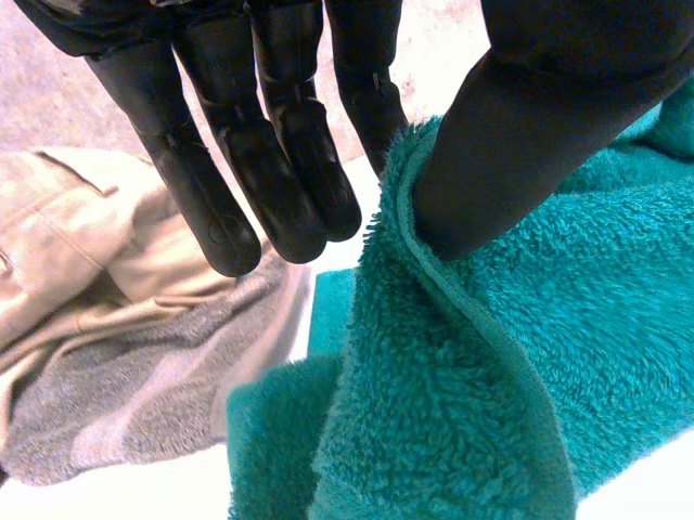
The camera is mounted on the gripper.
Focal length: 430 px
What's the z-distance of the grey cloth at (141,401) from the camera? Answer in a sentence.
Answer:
The distance from the camera to the grey cloth at (141,401) comes out to 24.1 cm.
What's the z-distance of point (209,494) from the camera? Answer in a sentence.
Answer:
The distance from the camera to point (209,494) comes out to 19.5 cm.
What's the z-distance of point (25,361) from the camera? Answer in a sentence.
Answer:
The distance from the camera to point (25,361) comes out to 26.6 cm.
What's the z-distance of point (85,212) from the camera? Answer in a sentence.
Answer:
The distance from the camera to point (85,212) comes out to 25.3 cm.
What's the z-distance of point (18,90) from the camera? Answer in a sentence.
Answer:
The distance from the camera to point (18,90) comes out to 51.0 cm.
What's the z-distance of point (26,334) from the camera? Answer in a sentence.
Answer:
The distance from the camera to point (26,334) comes out to 26.5 cm.
